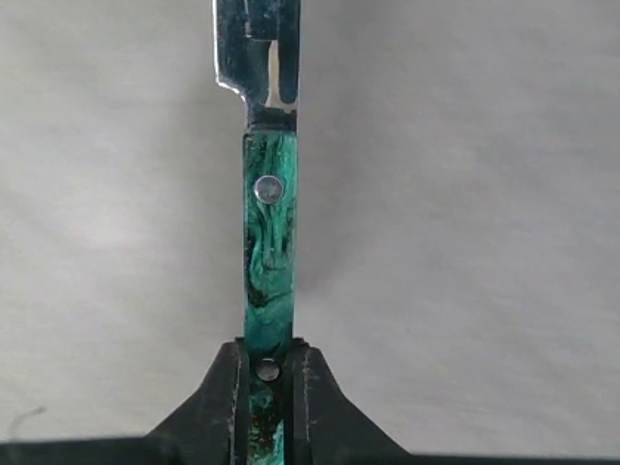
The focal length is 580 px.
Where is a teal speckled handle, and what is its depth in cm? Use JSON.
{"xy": [267, 149], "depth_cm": 12.2}
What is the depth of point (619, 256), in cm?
18.3
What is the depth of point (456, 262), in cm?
18.0
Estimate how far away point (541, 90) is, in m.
0.16
